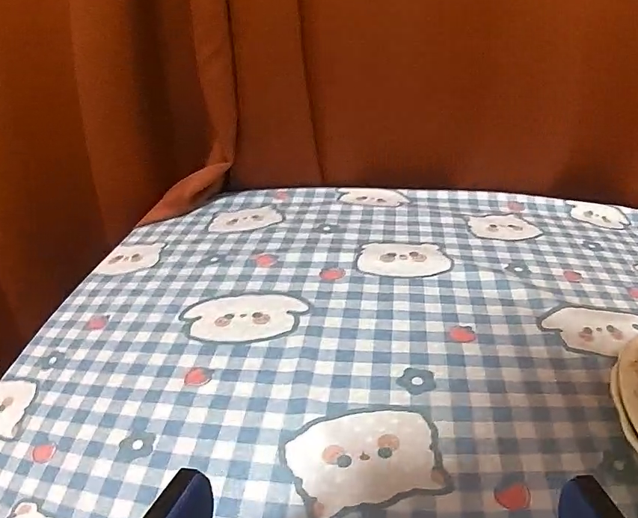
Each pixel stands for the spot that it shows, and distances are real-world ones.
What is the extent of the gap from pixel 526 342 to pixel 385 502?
0.20 meters

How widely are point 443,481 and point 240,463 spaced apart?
13.1 centimetres

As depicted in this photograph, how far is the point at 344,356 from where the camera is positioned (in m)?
0.36

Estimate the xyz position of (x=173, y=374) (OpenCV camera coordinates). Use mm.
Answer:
(-120, 88, 353)

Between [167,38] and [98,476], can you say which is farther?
[167,38]

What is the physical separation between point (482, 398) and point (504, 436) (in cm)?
3.7

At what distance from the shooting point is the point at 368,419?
0.30 meters

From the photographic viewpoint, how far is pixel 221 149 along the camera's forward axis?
622 mm

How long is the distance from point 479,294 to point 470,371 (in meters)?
0.12

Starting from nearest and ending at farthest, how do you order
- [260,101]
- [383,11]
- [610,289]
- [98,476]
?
1. [98,476]
2. [610,289]
3. [383,11]
4. [260,101]

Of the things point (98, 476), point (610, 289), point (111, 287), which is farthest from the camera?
point (111, 287)

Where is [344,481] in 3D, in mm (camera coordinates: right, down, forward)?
(13, 134, 255)

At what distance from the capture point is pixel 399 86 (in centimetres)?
59.6

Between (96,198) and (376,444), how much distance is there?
583 millimetres

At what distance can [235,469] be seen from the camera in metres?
0.27

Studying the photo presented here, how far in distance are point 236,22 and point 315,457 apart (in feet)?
1.74

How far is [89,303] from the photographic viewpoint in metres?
0.46

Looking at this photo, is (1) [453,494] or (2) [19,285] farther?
(2) [19,285]

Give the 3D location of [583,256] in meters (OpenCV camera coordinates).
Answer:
(0.313, -0.013, 0.489)

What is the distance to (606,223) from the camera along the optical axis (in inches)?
22.82

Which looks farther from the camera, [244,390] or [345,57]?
[345,57]

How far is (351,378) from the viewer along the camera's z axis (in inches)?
13.21

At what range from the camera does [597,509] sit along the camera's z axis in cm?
7.5
